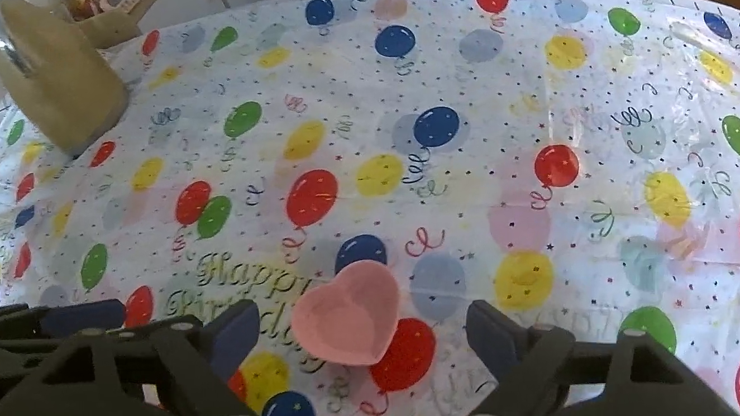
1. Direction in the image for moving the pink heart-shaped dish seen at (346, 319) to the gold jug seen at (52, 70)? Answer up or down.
up
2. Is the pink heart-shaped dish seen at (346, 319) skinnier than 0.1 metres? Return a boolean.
true
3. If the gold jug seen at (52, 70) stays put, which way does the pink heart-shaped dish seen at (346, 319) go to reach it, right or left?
left
